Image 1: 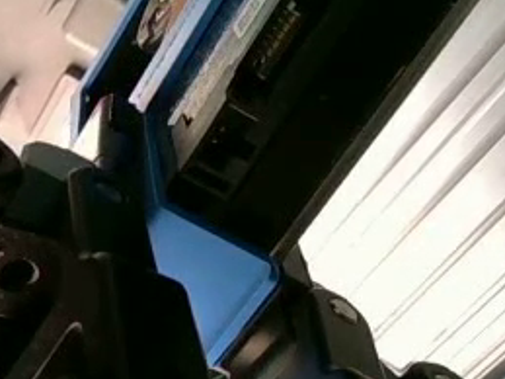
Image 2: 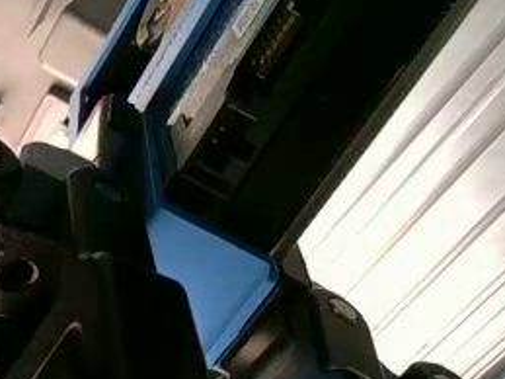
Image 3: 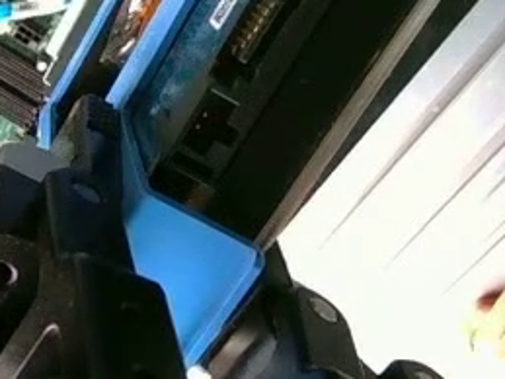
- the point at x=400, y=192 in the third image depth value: 46.7 centimetres
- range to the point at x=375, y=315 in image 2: 56.5 centimetres
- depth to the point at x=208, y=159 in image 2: 13.6 centimetres
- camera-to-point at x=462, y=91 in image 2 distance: 49.5 centimetres
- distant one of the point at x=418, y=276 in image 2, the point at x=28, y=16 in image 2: The point at x=418, y=276 in image 2
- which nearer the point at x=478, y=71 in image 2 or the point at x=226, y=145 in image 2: The point at x=226, y=145 in image 2
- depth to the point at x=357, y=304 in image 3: 50.3 centimetres
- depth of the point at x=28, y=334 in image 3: 9.7 centimetres
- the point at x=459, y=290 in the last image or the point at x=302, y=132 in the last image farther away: The point at x=459, y=290 in the last image
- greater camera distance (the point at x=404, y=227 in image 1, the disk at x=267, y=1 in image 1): The point at x=404, y=227 in image 1
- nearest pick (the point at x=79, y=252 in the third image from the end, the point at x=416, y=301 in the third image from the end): The point at x=79, y=252 in the third image from the end
